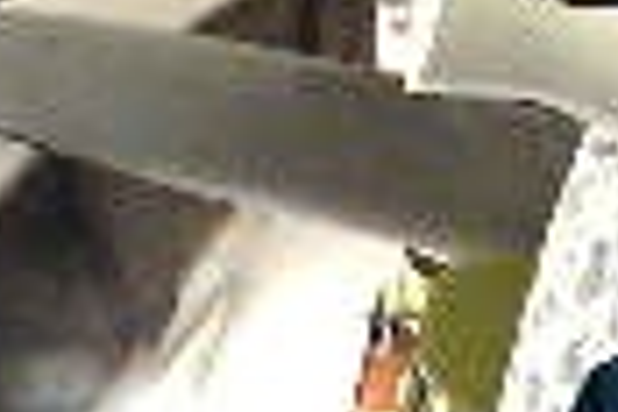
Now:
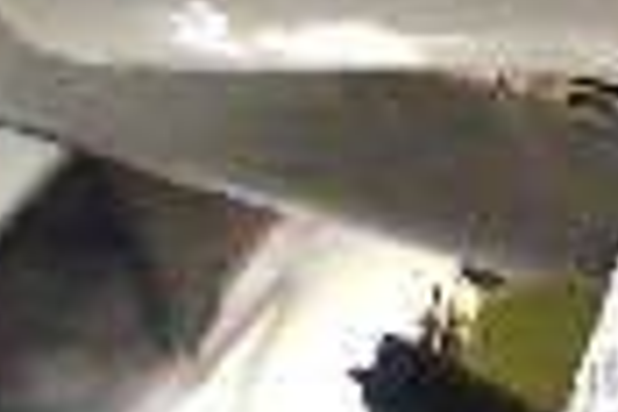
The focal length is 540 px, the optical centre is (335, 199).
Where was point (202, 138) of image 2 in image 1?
[167, 135]
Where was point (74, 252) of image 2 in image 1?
[43, 251]
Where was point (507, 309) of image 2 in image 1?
[452, 292]
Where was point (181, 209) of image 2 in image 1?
[140, 207]
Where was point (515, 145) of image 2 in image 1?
[457, 140]
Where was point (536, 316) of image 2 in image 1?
[482, 289]
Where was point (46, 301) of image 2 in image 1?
[15, 299]
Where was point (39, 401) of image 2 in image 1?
[9, 398]
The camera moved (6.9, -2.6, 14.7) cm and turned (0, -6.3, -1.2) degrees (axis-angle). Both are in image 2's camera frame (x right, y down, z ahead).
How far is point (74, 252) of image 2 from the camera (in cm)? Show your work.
Match in image 1: (43, 251)
Lens distortion: too large to triangulate
Depth ≈ 213.2 cm
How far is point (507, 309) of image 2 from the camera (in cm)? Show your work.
Match in image 1: (452, 292)
Lens distortion: too large to triangulate
Depth ≈ 133.8 cm
